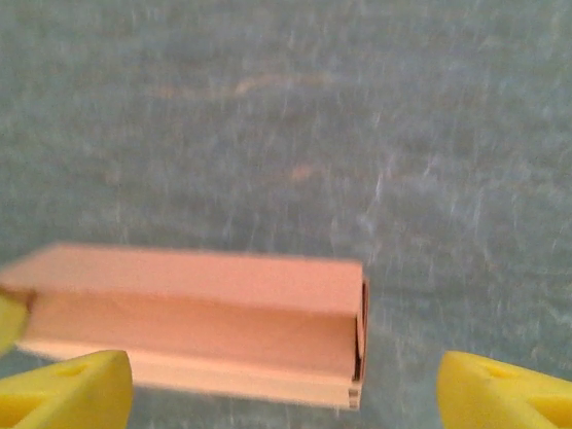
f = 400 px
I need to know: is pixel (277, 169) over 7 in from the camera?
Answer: yes
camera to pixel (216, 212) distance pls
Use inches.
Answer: 12.1 in
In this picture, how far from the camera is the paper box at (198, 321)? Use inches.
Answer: 6.2 in
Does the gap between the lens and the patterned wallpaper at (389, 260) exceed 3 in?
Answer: can't see any patterned wallpaper
